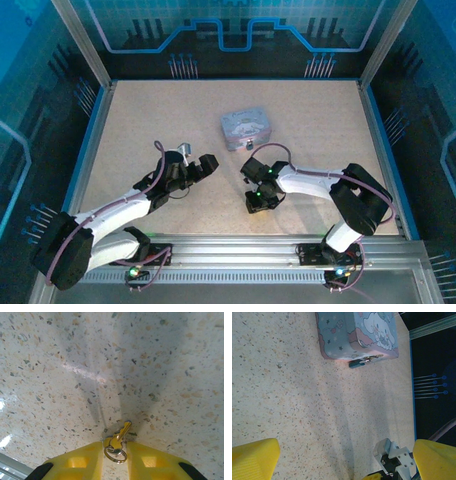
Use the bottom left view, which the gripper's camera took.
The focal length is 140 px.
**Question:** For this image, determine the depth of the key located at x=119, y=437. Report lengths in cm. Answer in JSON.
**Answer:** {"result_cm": 9}

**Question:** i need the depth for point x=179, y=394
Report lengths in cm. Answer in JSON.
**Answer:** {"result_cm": 7}

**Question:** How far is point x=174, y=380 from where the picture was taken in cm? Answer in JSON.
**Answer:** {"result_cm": 7}

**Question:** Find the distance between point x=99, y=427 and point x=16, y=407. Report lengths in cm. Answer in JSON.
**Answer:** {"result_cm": 7}

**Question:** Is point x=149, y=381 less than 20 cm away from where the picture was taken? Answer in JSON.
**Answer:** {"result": true}

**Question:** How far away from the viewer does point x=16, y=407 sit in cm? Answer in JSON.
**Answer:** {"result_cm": 11}

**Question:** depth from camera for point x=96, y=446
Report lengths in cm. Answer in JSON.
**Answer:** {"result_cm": 8}

